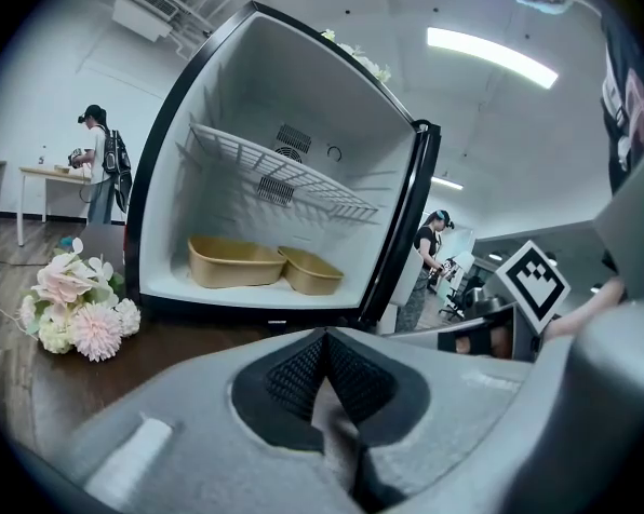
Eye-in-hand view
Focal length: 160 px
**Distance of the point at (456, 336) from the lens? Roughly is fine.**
0.11 metres

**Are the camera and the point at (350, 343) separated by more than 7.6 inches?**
no

